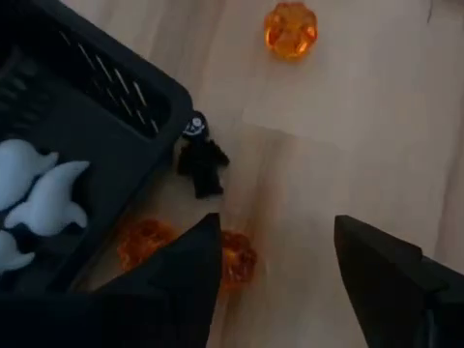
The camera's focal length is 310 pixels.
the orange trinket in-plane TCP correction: 18mm to the left / 17mm down
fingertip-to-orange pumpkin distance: 88mm
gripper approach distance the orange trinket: 10mm
